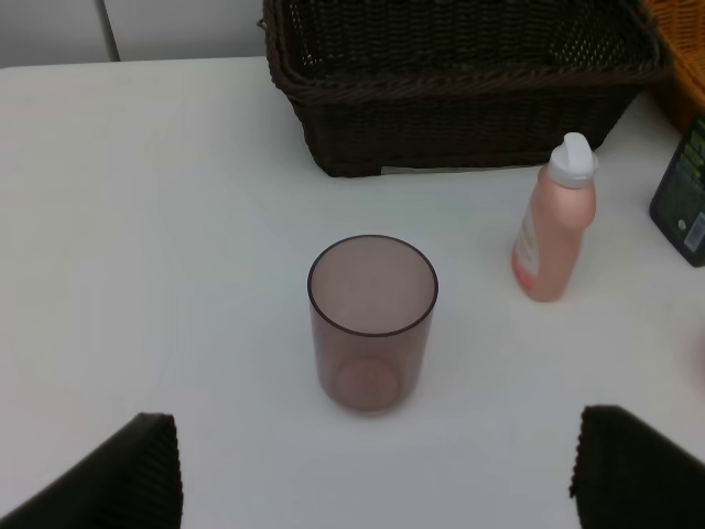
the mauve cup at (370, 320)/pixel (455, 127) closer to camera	mauve cup at (370, 320)
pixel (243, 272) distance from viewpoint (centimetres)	48.3
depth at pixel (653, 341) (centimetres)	45.3
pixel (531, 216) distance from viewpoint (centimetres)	44.5
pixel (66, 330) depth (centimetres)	44.7
